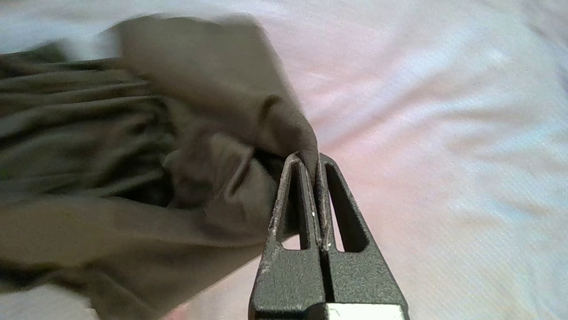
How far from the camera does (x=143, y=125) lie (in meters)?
0.245

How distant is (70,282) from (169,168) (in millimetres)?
122

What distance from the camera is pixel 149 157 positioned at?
0.251 m

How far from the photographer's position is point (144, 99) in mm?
239

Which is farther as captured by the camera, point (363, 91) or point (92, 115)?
point (363, 91)

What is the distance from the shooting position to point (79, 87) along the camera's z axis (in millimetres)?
246

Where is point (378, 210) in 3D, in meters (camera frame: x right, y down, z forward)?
(0.108, 0.057, 0.331)

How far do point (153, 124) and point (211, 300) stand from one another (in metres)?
0.171

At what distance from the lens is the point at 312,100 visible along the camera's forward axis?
33.2 centimetres

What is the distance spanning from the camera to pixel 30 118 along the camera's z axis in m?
0.227

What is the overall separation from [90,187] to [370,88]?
1.005ft

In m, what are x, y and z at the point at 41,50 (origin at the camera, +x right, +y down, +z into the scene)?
(-0.236, -0.107, 0.274)

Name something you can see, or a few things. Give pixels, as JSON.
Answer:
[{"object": "black fabric", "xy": [248, 134]}]

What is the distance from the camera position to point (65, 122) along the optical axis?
23.6cm

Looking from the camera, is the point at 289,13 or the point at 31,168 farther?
the point at 289,13

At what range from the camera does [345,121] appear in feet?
1.103

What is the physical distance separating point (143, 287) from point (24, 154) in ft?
0.454
